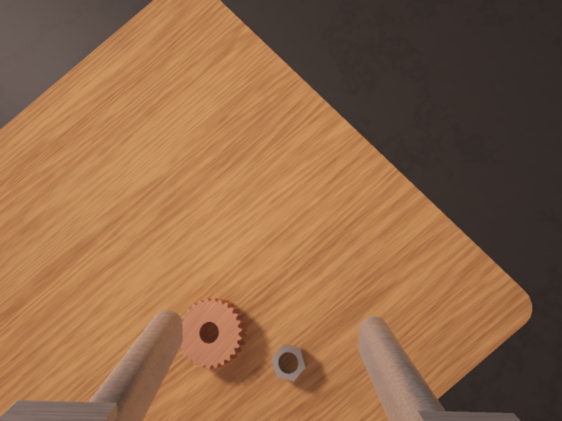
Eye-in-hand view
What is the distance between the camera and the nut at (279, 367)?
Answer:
0.198 m
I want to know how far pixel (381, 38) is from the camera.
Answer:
0.242 m
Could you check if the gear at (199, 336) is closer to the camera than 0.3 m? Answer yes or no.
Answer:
yes
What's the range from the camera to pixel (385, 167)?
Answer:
0.220 m
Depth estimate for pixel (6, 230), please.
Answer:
0.264 m
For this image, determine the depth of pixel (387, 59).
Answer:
0.238 m
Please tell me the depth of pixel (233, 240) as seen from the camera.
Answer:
0.228 m
